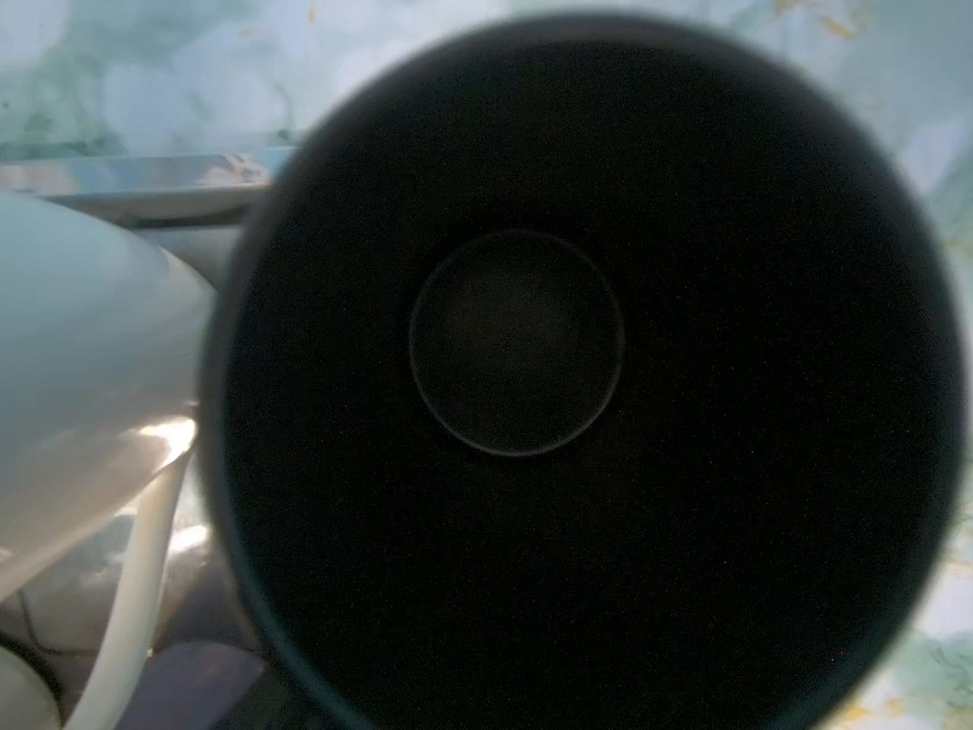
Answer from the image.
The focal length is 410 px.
The remaining forward travel before the fingers are even with the black cup is 49 mm.
In its own frame, the gripper should go toward the black cup by 37 mm to the right and 18 mm up.
